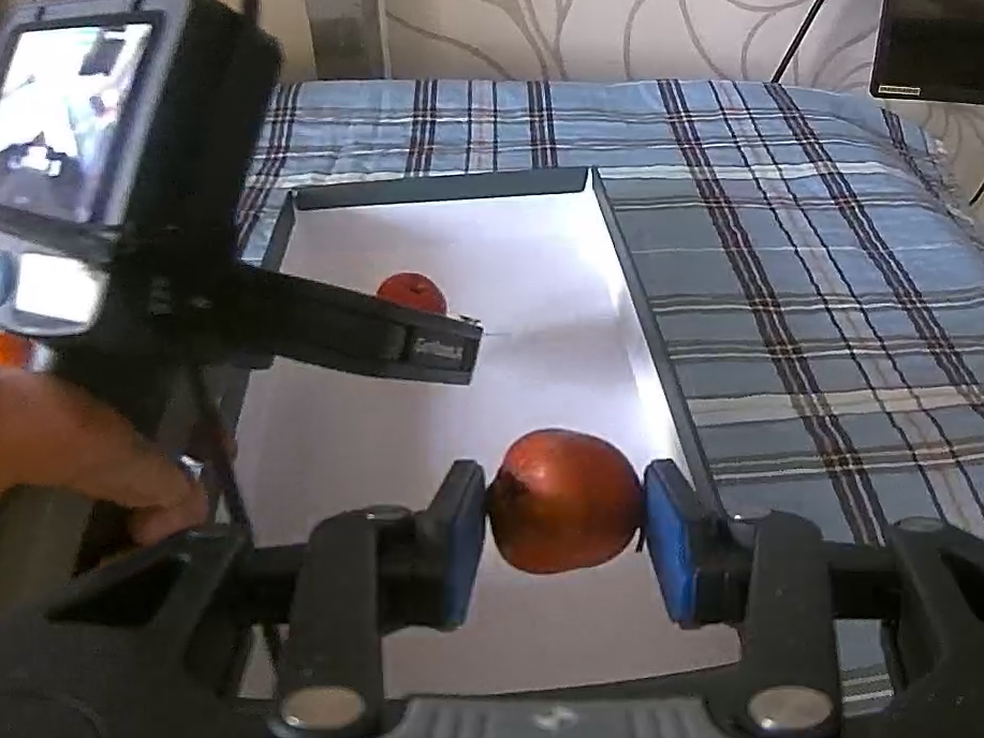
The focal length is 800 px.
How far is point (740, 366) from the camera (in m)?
0.366
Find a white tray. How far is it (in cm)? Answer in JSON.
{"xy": [531, 266], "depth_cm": 42.5}
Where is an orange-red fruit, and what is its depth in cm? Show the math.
Pixel: (560, 498)
Edges: (564, 430), (564, 571)
Span in pixels = 571 - 430 = 141 px
Real span ~ 2.5 cm
Distance = focal length * real span / span in pixels = 800 * 2.5 / 141 = 14.2 cm
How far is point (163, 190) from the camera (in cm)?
14.4
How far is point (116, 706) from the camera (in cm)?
5.0
